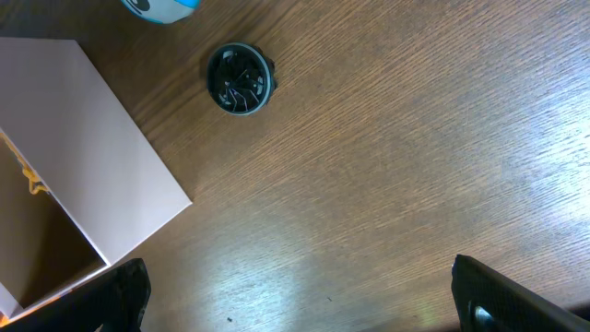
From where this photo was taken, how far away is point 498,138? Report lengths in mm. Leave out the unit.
210
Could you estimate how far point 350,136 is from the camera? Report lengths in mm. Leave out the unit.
239
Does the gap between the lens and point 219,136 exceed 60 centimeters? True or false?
false
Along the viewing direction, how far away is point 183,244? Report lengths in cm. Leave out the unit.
33.3
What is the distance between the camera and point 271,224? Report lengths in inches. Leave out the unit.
11.4
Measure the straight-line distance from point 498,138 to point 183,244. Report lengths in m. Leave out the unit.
0.313
